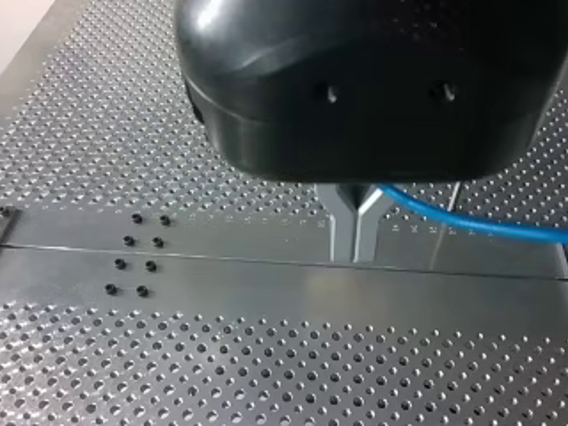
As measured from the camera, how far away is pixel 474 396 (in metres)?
0.45

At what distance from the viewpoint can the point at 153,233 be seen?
0.57 metres

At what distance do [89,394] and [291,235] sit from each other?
24.0 centimetres

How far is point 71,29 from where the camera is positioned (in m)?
0.84

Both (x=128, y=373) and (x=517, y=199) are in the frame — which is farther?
(x=517, y=199)

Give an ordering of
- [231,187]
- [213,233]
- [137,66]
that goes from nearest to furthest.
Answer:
[213,233]
[231,187]
[137,66]

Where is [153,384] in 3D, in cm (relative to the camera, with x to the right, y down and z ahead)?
(-11.1, 14.6, 46.3)

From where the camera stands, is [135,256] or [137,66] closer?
[135,256]

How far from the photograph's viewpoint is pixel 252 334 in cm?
49.1

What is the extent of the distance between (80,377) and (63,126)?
34.8cm

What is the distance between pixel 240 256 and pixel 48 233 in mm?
203

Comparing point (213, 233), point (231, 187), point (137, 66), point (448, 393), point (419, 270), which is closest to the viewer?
point (448, 393)

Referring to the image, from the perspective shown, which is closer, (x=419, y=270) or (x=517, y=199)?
(x=419, y=270)

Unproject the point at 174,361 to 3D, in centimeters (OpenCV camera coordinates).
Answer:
(-9.6, 13.0, 47.6)

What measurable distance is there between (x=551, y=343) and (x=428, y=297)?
0.376ft

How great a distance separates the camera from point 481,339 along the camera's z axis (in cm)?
48.1

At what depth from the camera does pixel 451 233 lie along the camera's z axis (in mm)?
564

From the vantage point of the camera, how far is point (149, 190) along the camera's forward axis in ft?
2.02

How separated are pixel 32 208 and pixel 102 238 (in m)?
0.09

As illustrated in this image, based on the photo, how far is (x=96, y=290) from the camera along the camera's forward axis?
528mm

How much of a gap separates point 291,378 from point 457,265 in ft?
0.67

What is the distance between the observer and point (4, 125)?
0.70 m

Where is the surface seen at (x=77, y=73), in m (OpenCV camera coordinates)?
(-0.284, -0.191, 0.767)
